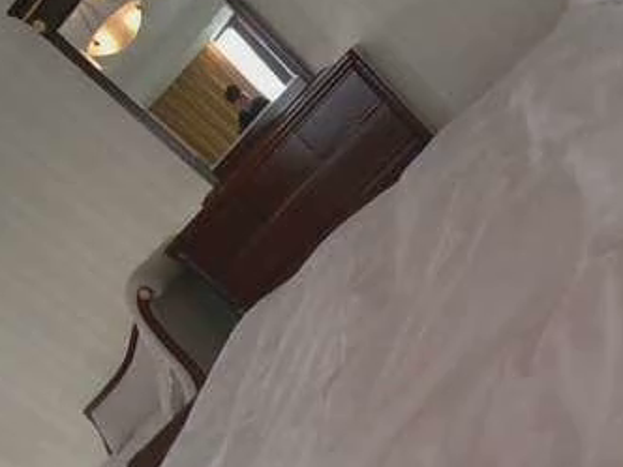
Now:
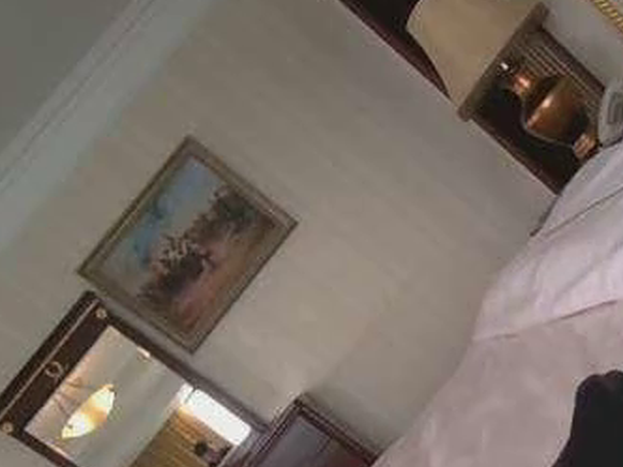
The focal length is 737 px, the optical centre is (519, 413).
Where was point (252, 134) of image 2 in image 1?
out of view
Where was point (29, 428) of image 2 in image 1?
[61, 30]
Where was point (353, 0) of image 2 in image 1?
out of view
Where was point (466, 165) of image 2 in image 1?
out of view
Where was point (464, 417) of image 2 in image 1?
[571, 77]
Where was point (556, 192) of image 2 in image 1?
out of view
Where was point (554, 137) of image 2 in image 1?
out of view
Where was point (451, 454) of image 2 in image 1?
[555, 113]
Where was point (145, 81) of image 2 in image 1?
out of view
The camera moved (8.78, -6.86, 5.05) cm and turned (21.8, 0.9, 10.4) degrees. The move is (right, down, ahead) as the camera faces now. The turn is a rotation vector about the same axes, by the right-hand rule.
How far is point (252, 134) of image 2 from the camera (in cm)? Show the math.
Match in image 1: out of view, so can't triangulate
Depth by eye ~ 343.3 cm
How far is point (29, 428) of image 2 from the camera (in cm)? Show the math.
Match in image 1: (61, 30)
Lens distortion: too large to triangulate
Depth by eye ~ 329.8 cm
